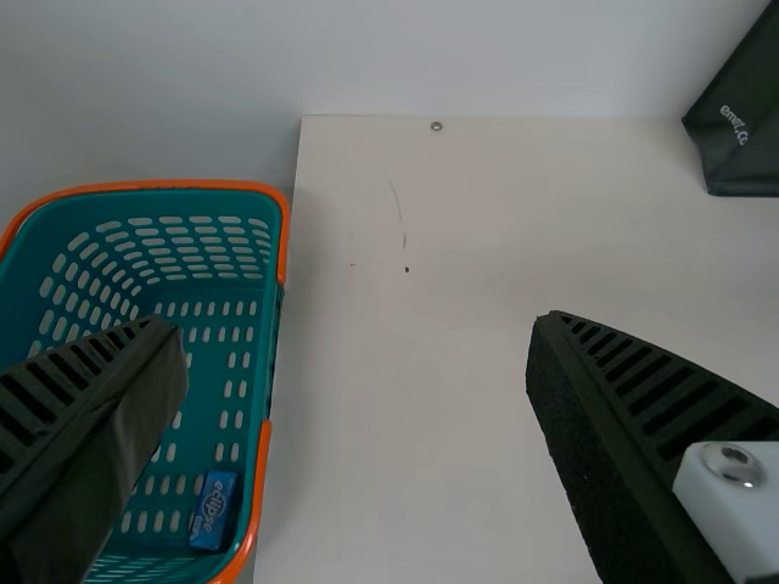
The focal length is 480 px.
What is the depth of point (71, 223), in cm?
49.9
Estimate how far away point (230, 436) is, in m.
0.556
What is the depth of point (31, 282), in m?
0.455
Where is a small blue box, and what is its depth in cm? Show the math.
Position in the image: (213, 512)
Edges: (196, 506), (228, 514)
Apparent span = sqrt((228 - 196)^2 + (514 - 506)^2) = 33 px
Actual span ≈ 3.7 cm
Depth = focal length * actual span / apparent span = 480 * 3.7 / 33 = 53.8 cm
